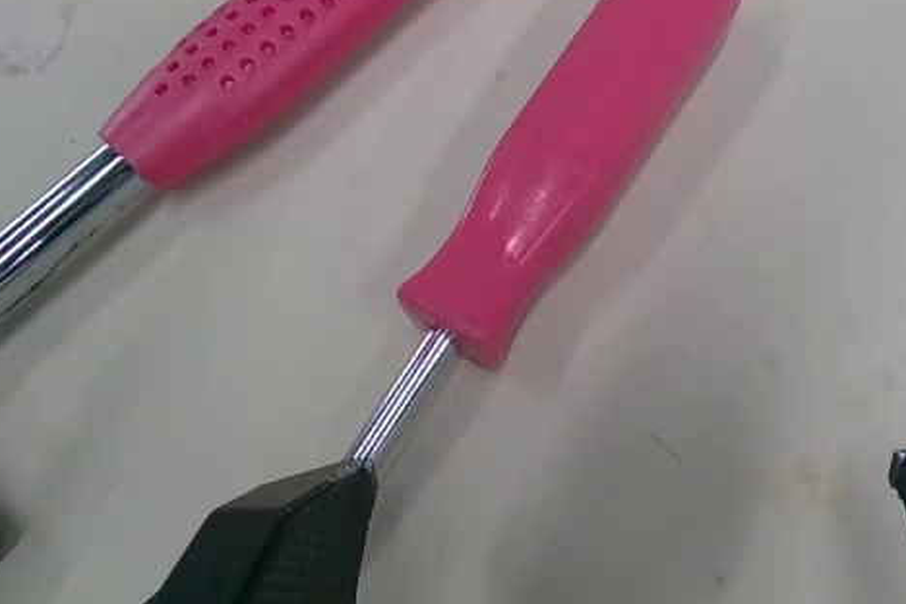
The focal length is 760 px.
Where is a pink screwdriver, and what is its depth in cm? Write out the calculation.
Pixel: (577, 155)
Edge pixels: (486, 166), (586, 236)
Size in the image = sqrt((586 - 486)^2 + (236 - 166)^2) = 122 px
True size ≈ 2.0 cm
Distance = focal length * true size / size in the image = 760 * 2.0 / 122 = 12.5 cm
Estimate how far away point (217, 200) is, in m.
0.138
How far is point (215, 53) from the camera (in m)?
0.131
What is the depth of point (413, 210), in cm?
13.8
